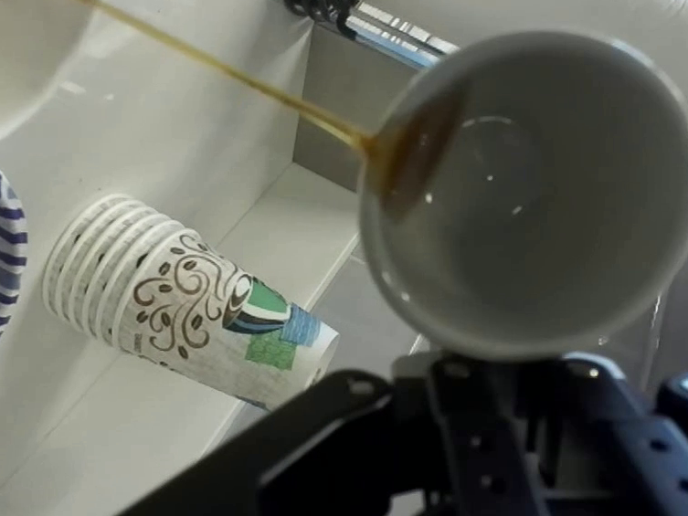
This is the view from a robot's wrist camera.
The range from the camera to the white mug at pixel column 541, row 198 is 155mm.
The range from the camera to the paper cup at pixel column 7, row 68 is 148mm.
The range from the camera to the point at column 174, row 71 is 412mm.
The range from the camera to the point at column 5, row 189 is 268mm.
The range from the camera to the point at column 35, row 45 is 149mm.
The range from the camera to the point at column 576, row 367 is 130mm.
